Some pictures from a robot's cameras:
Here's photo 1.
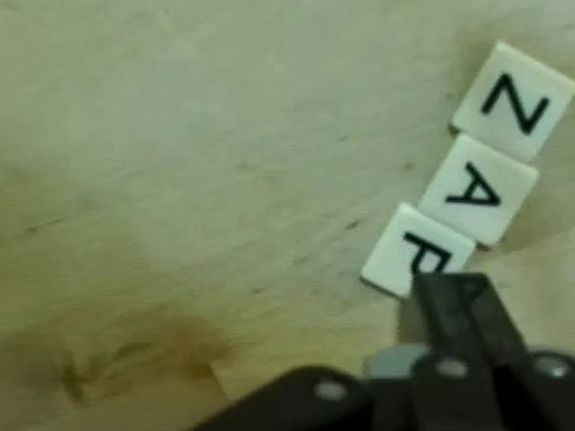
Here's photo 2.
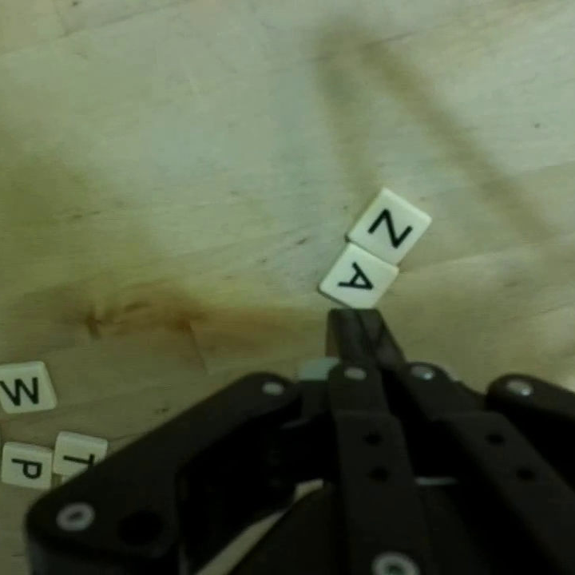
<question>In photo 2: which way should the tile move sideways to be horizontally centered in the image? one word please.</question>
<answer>left</answer>
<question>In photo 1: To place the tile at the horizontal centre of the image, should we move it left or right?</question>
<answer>left</answer>
